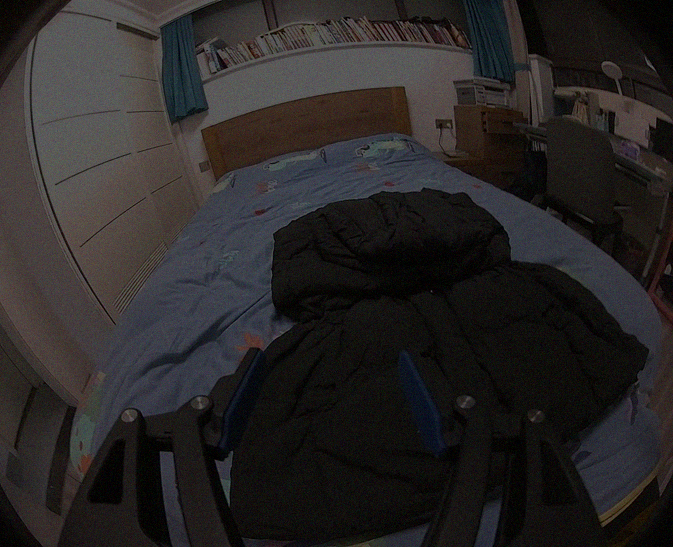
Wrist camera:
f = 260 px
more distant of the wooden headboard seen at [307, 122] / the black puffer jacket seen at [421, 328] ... the wooden headboard
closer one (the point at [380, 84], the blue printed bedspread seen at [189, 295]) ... the blue printed bedspread seen at [189, 295]
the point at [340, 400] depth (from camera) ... 0.265 metres
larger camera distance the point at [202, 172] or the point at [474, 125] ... the point at [202, 172]
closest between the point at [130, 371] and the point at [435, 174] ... the point at [130, 371]
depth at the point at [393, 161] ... 1.293 metres
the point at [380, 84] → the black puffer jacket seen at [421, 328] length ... 1.950 metres
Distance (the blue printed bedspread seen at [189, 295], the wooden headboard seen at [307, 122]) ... 1.581 metres
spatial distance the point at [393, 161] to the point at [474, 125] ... 0.888 metres
